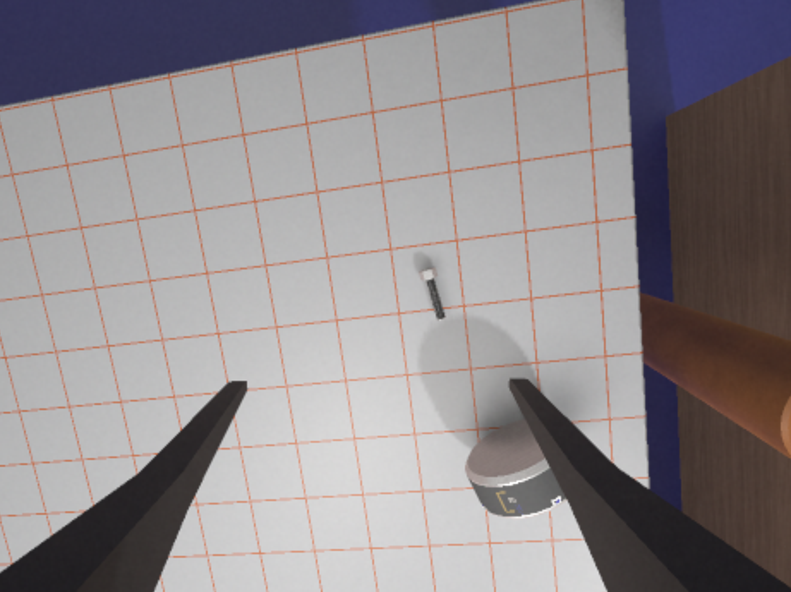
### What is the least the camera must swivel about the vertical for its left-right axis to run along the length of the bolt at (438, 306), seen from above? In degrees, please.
73 degrees

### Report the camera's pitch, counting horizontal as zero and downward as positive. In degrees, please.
80 degrees

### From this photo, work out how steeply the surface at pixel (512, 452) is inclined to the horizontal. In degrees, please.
90 degrees

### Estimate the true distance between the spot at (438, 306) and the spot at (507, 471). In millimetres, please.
134 mm

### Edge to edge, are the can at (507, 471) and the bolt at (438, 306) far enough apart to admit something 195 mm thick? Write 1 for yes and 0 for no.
0

